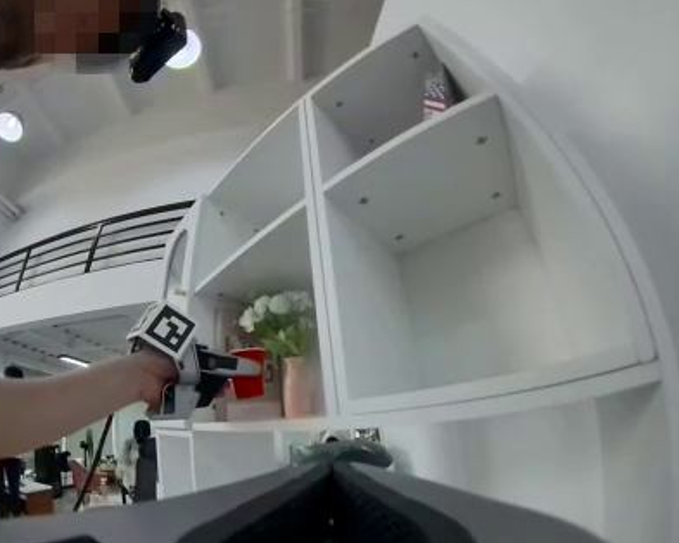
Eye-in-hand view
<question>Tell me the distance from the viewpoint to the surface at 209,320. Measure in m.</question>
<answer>0.591</answer>
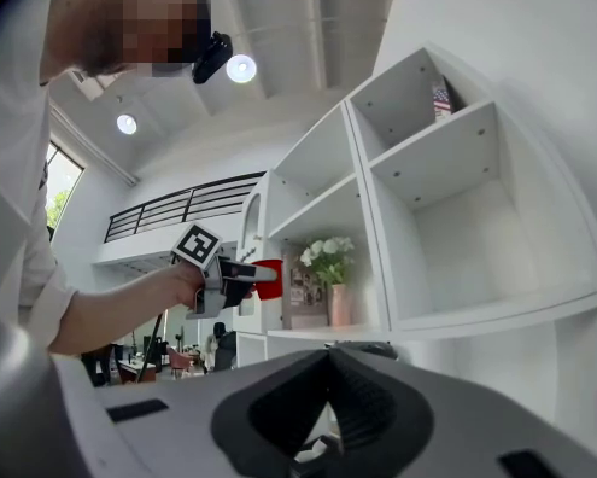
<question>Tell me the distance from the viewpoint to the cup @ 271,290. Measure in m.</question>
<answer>0.360</answer>
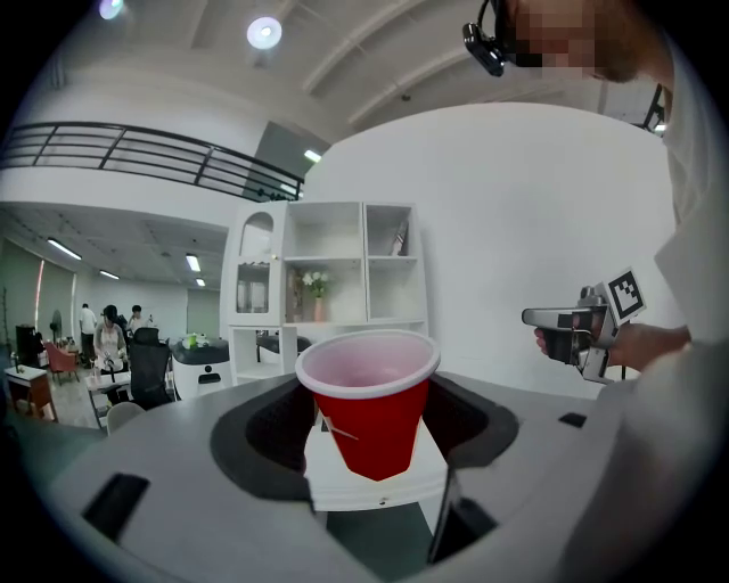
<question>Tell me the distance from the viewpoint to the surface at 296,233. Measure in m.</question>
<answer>1.009</answer>
